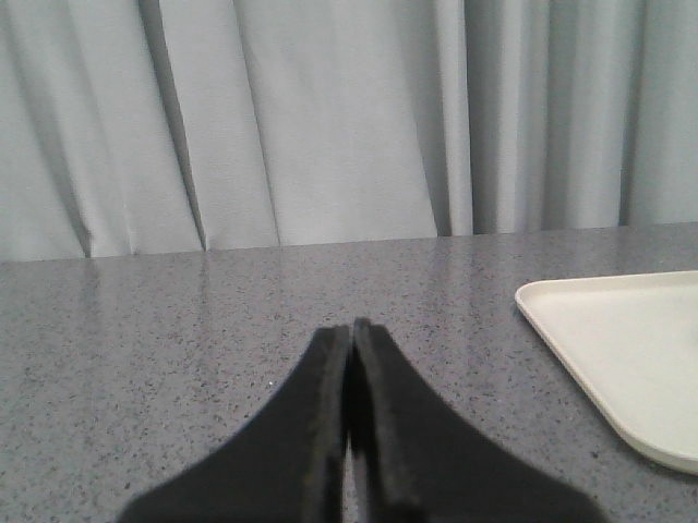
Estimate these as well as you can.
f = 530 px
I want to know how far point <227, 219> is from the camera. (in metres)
0.626m
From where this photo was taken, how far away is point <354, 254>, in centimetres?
58.8cm
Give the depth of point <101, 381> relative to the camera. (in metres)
0.354m
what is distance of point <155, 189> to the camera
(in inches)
24.2in
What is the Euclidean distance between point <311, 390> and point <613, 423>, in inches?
9.2in
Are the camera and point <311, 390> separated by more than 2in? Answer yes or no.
yes
